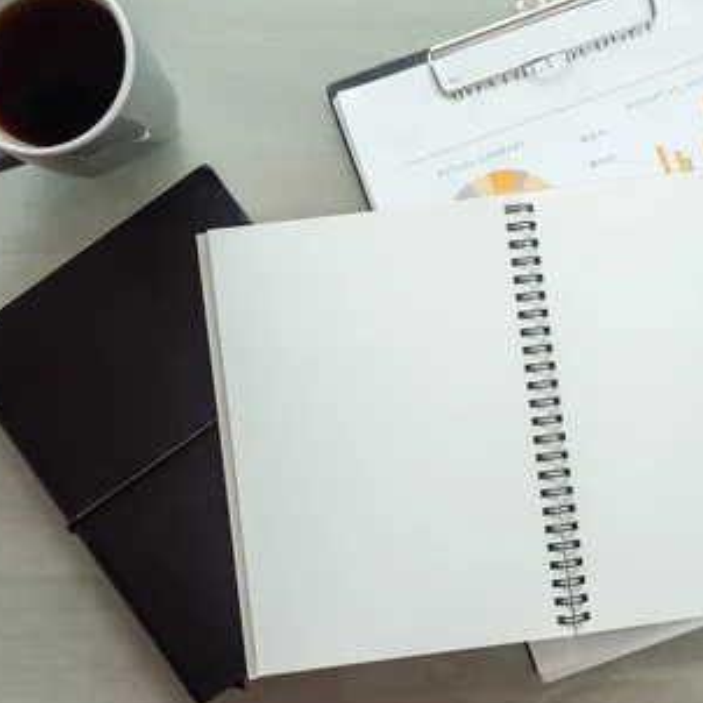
distance from the open notebook located at (x=536, y=415) to the clipboard located at (x=564, y=47): 8 inches
the clipboard z distance from camera: 30 inches
the blank white page located at (x=669, y=373) distance to camera: 28 inches
real distance the black leather notebook located at (x=129, y=420) to the blank white page located at (x=669, y=373): 11 inches
depth to the point at (x=278, y=257): 28 inches
the black leather notebook located at (x=129, y=420) camera distance: 30 inches
the point at (x=285, y=89) depth: 31 inches
the white coffee cup located at (x=5, y=150) to the point at (x=243, y=98) straight line: 6 inches
